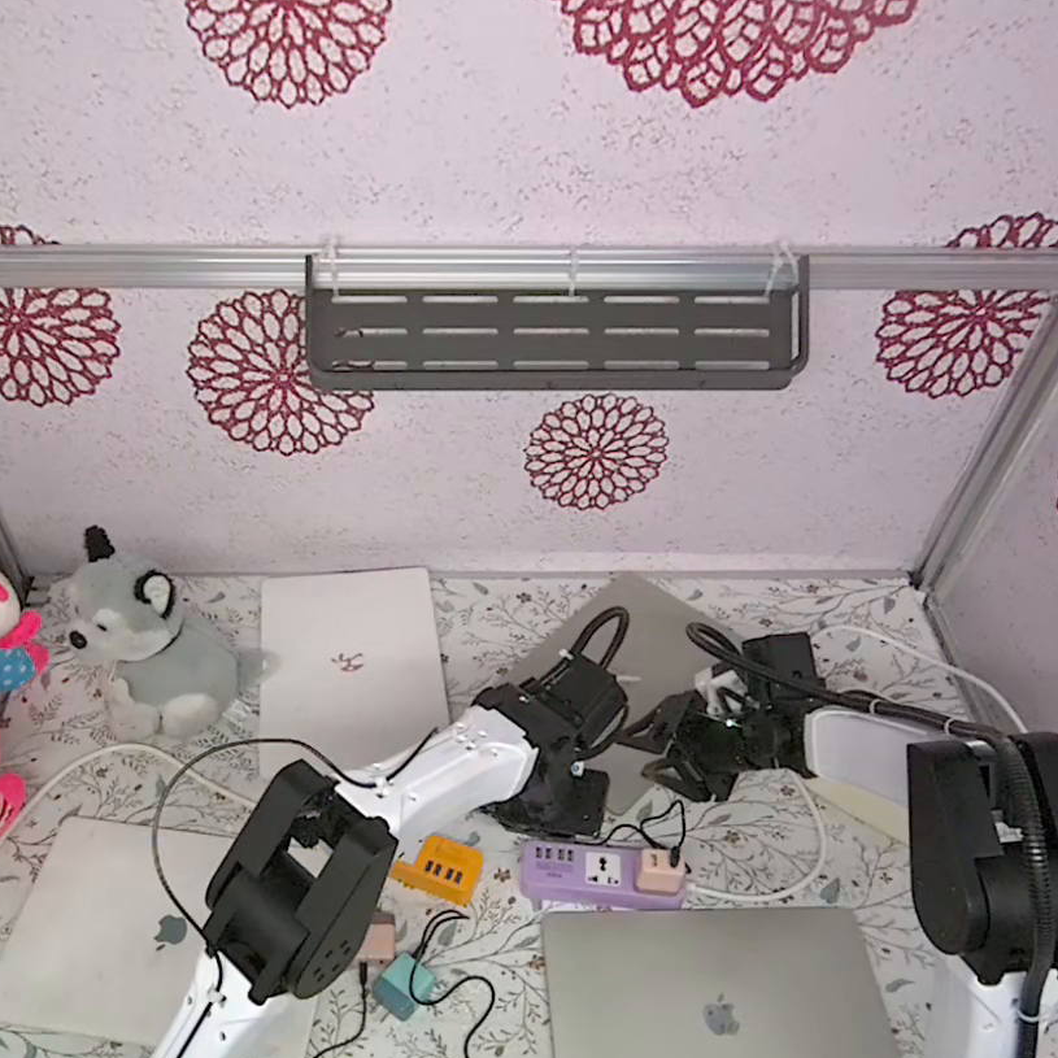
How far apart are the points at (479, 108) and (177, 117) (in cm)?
26.7
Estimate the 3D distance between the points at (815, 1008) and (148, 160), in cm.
98.0
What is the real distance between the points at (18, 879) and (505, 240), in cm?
79.7
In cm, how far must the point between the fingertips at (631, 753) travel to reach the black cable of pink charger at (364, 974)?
36.3
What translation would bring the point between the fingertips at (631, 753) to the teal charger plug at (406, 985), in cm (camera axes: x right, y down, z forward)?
-23.6, 19.4, -16.6
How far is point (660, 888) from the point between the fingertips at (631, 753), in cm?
16.1
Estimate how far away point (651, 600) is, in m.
1.228
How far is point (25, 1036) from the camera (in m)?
0.869
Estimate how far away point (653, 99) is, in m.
0.845
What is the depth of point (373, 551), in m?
1.254
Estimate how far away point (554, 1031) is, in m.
0.872
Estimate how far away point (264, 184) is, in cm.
90.0
